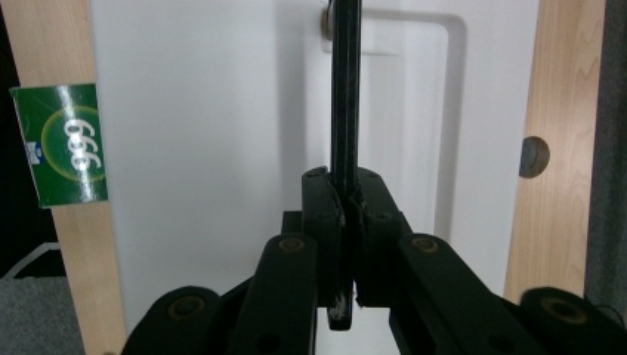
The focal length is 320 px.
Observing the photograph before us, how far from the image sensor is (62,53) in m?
0.28

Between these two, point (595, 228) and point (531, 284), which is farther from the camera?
point (595, 228)

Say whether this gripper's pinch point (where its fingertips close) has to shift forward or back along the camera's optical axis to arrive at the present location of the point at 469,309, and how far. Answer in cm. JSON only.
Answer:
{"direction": "back", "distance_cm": 5.8}

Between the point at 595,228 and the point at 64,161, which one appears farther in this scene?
the point at 595,228

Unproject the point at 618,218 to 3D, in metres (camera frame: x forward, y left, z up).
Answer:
(1.122, -1.075, -0.144)

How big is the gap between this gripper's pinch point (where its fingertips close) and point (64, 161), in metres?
0.22

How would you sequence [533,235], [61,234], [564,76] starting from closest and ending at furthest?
[61,234] → [564,76] → [533,235]

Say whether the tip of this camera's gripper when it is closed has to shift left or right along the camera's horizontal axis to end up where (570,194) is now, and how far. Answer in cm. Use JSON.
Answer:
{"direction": "right", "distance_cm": 30.3}

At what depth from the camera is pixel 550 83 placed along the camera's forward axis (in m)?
0.36

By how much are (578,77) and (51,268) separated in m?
0.71

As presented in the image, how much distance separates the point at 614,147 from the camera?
1.06 m

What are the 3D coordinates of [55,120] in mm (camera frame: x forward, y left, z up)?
(225, 182, 40)

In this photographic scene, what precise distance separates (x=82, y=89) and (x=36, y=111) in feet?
0.12

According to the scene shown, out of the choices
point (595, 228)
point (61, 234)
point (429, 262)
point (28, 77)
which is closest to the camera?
point (429, 262)

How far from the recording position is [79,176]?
23.3 cm

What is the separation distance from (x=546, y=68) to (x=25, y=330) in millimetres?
1480

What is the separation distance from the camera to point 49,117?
22.4 cm

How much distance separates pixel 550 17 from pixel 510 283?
0.31 meters

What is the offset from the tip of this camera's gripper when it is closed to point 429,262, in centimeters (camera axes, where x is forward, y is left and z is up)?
(-4.5, -1.6, -1.1)

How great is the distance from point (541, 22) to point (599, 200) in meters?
1.11

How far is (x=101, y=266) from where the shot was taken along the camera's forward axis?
1.050 ft

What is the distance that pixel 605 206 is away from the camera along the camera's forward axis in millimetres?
1110

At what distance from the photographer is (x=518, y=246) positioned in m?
0.39

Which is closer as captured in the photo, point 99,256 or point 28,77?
point 28,77

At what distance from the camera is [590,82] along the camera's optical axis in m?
0.36

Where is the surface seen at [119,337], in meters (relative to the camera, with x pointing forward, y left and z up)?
(0.335, 0.203, -0.169)

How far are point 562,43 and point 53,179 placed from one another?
19.75 inches
